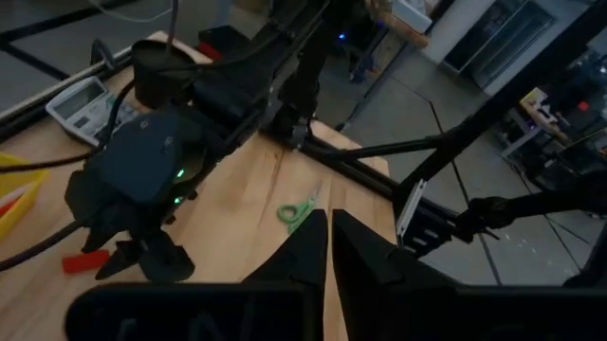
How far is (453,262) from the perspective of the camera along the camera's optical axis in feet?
7.527

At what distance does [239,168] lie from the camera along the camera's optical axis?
637 mm

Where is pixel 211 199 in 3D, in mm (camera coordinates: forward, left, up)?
(551, 168, -47)

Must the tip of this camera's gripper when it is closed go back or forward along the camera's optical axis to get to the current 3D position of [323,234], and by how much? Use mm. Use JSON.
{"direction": "back", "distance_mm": 26}

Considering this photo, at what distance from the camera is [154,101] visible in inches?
23.67

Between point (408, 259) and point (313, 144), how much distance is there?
742mm

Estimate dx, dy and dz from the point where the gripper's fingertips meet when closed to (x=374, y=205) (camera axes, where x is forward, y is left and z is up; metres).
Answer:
(0.691, -0.169, -0.063)

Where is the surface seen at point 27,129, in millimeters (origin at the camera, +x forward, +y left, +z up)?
(460, 421, 67)

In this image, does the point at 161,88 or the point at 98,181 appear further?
the point at 161,88

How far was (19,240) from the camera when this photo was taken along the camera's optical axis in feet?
1.202

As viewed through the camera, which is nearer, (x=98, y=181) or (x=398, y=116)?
(x=98, y=181)

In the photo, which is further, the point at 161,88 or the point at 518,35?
the point at 518,35

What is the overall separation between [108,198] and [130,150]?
5.3 centimetres

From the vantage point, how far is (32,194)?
1.218 ft

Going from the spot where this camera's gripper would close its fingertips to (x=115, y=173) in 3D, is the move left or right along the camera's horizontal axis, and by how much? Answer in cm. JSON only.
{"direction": "left", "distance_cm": 16.3}

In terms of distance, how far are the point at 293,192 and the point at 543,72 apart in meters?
0.536

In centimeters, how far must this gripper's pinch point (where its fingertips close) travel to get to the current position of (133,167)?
20.1

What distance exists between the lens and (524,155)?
4552 mm

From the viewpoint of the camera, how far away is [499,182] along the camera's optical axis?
3903mm

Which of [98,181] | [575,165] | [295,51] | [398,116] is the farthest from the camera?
[575,165]

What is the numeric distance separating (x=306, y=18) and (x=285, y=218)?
1.199 feet

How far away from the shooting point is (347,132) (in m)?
2.775

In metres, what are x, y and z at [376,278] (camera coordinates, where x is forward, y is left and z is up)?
(0.063, -0.014, -0.022)

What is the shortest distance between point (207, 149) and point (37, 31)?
2241 millimetres

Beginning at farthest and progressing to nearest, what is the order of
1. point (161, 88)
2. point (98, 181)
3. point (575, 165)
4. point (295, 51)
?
point (575, 165)
point (161, 88)
point (295, 51)
point (98, 181)

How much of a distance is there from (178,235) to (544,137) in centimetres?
529.0

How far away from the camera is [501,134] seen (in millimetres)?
5075
